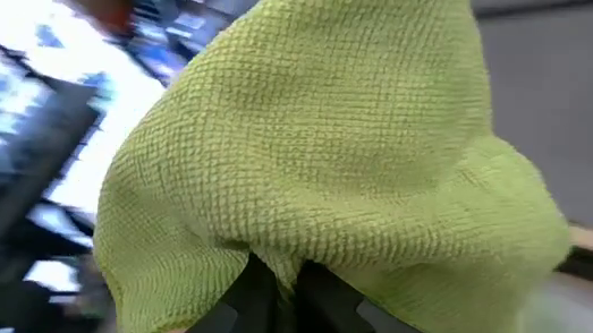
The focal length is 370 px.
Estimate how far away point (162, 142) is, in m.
0.09
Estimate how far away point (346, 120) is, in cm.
9.9
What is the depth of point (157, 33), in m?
2.30
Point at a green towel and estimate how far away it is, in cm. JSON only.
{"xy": [314, 152], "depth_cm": 9.6}
